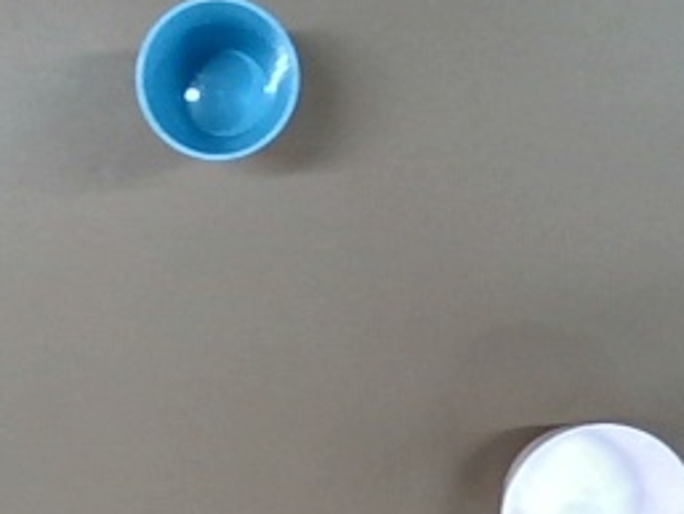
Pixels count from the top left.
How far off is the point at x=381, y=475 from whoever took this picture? 26.0 inches
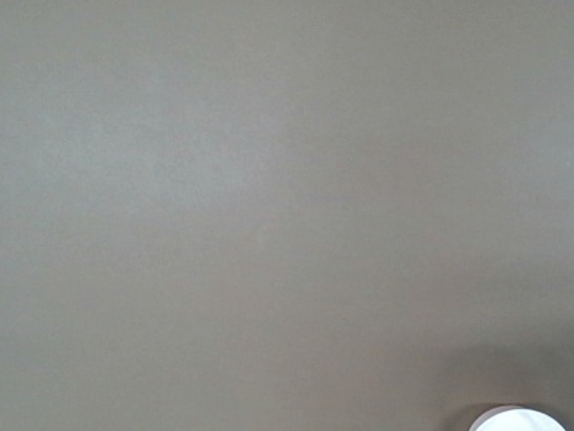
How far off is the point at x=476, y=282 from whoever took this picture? 23.4 inches
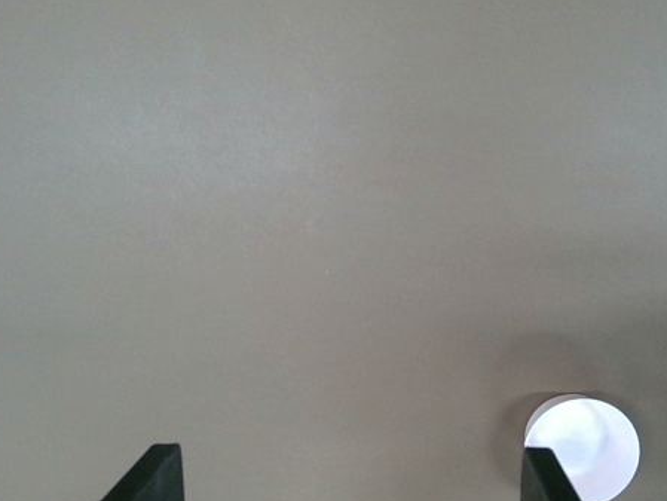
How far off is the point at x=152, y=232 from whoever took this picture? 24.6 inches
